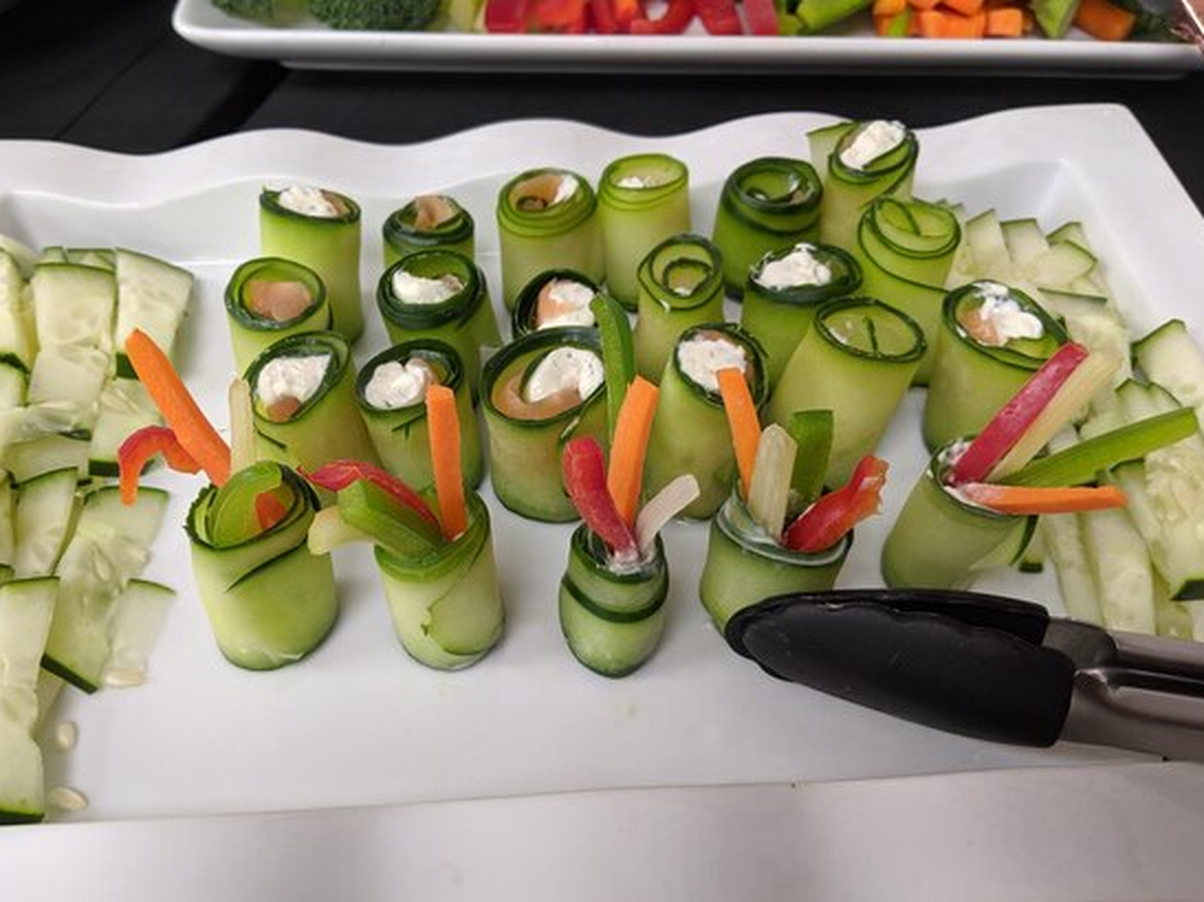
(1) what is distance between the chopped red pepper at <1015, 414> and the rolled cucumber with cheese at <542, 416>
Report lengths in cm. Just the number.
Solution: 12.8
(2) what is distance between the carrot stick at <1044, 498> and the spot at <1018, 141>
Report lengths in cm. Just the number.
Solution: 19.4
(3) what is distance between the spot at <527, 529> and the cucumber roll at <260, 568>
Report lengths in cm. Just the number.
Solution: 9.2
(4) what is distance between the spot at <353, 771> and the spot at <593, 150>
Report lengths in cm. Just the number.
Solution: 23.7
